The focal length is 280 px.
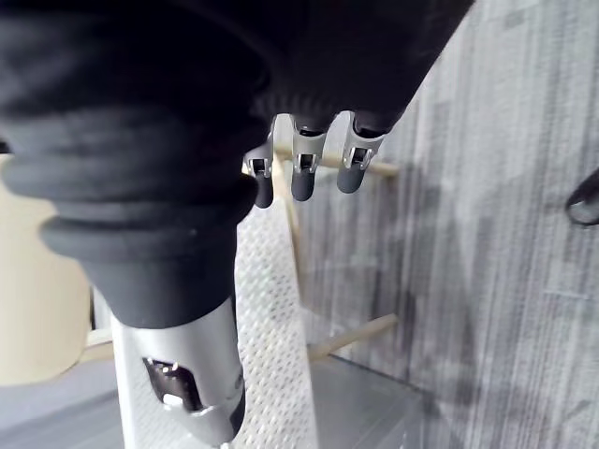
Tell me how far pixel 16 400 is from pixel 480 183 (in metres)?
0.996

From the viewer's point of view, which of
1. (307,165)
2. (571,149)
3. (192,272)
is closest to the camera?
(192,272)

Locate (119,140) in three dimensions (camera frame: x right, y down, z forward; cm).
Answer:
(-2.6, -1.5, 4.3)

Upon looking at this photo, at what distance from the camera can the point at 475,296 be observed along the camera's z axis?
0.571 m

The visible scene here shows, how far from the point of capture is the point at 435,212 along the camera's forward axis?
611 millimetres

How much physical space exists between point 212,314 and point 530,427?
0.736 metres

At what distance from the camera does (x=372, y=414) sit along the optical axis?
1.848 feet

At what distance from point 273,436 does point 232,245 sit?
0.926 feet

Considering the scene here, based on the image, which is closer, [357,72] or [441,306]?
[357,72]

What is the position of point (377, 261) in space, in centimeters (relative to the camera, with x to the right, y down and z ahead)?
(22.2, 6.4, 72.0)

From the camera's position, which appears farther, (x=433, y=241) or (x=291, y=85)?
(x=433, y=241)

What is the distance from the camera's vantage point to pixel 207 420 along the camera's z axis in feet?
0.239

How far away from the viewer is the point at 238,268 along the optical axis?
27.0 centimetres

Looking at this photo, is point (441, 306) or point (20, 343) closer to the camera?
point (20, 343)

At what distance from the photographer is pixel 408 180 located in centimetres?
64.6

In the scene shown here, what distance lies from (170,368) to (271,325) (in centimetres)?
23.1

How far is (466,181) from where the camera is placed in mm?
565

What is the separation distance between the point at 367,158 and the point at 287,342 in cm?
21.7

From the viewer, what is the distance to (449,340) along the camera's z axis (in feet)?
2.005

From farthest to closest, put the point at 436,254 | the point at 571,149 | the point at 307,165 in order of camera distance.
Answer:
the point at 436,254
the point at 571,149
the point at 307,165

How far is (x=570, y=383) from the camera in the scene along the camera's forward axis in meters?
0.475

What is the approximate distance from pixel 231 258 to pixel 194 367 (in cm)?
2.7

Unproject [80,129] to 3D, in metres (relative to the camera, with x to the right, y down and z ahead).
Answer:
(-0.031, -0.016, 0.041)
